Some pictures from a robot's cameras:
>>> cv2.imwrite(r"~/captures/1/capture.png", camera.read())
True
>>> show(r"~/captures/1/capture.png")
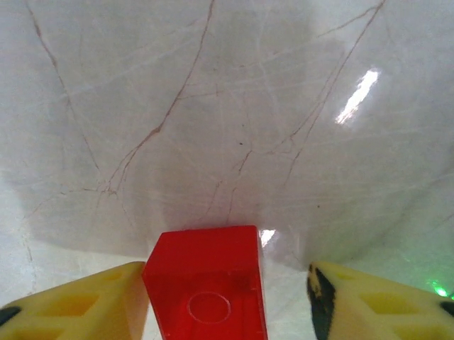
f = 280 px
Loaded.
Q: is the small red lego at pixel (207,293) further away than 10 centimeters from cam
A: no
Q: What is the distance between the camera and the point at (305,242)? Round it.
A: It's 9 centimeters away.
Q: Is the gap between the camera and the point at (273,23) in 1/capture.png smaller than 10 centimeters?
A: yes
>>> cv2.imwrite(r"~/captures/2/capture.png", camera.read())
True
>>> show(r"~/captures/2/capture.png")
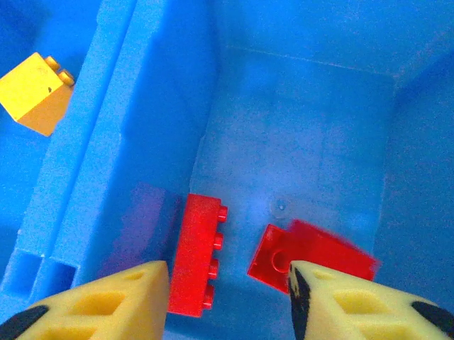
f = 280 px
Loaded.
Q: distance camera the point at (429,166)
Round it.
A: 14 centimeters from the camera.
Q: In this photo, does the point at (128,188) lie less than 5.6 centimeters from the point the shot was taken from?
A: no
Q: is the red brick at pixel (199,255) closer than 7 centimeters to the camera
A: no
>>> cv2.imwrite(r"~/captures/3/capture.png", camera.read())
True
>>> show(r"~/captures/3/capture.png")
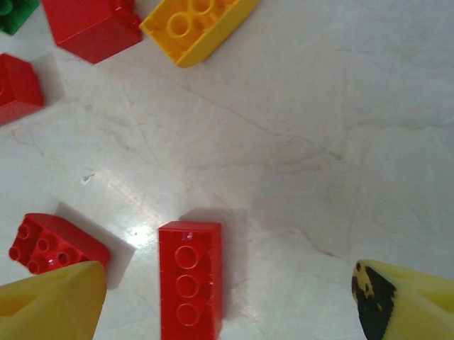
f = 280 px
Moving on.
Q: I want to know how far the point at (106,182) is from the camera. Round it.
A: That's 18 centimeters.
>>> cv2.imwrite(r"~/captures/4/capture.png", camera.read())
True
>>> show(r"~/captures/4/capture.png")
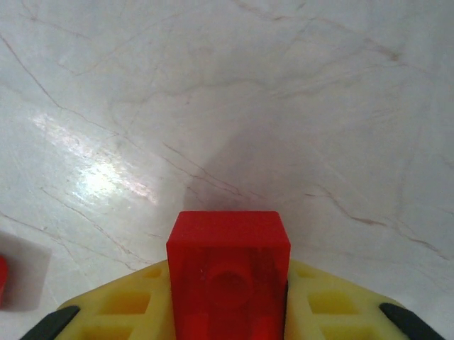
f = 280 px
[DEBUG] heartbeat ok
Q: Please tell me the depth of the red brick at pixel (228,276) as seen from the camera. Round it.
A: It's 7 centimeters away.
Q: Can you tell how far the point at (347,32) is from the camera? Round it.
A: 8 centimeters from the camera.
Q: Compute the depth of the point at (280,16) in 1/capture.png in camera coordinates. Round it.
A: Roughly 7 centimeters from the viewpoint.
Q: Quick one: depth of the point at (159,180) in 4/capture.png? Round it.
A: It's 10 centimeters away.
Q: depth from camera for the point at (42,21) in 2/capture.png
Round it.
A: Somewhere near 21 centimeters.
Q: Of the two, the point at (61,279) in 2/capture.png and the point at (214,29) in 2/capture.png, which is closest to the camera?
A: The point at (61,279) in 2/capture.png is in front.
